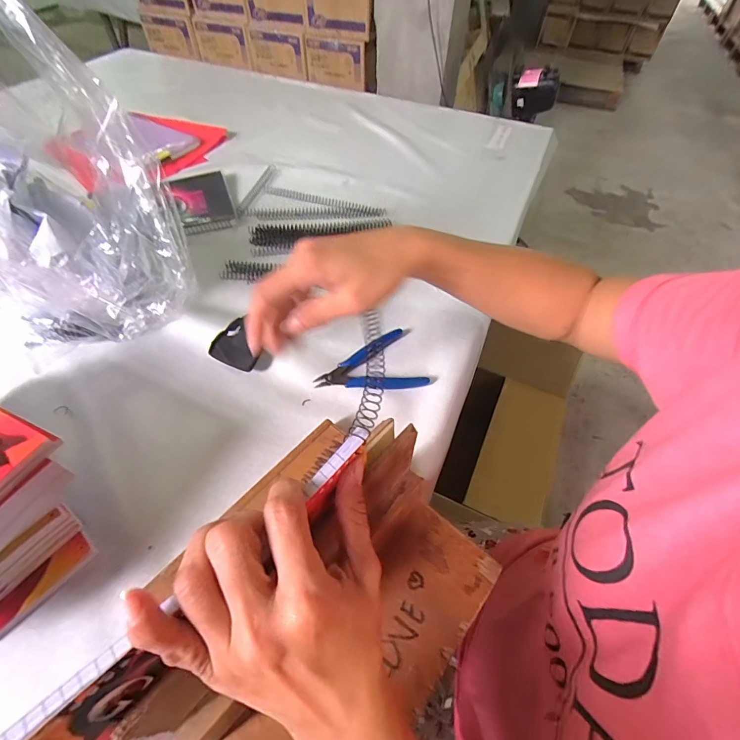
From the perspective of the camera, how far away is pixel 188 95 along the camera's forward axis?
102.3 centimetres

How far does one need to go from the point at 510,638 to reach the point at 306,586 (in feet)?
0.957

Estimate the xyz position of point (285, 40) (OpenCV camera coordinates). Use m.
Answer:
(-0.337, -1.319, 1.545)

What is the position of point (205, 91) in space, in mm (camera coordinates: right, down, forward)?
(-427, -722, 1001)

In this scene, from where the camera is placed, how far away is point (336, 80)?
1572mm

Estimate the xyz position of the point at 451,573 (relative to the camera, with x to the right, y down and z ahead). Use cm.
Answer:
(6.4, 16.0, 30.3)

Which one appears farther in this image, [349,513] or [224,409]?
[224,409]

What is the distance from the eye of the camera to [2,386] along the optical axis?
426 mm

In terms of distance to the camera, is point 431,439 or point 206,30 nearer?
point 431,439

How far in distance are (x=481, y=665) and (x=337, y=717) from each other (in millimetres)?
265

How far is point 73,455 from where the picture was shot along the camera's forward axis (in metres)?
0.380

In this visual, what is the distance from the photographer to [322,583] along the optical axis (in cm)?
16.5

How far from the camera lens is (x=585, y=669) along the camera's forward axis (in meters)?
0.235

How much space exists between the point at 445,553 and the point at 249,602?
0.198 m

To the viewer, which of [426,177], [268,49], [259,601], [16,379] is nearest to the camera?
[259,601]

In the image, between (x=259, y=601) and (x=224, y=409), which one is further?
(x=224, y=409)

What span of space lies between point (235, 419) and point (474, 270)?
0.280 m

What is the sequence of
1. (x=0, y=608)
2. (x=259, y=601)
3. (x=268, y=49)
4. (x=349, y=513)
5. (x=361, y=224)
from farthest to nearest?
(x=268, y=49)
(x=361, y=224)
(x=0, y=608)
(x=349, y=513)
(x=259, y=601)

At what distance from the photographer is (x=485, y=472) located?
47.09 inches

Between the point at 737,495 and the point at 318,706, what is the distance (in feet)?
0.728

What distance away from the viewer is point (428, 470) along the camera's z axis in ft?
1.230

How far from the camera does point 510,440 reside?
1.199 metres
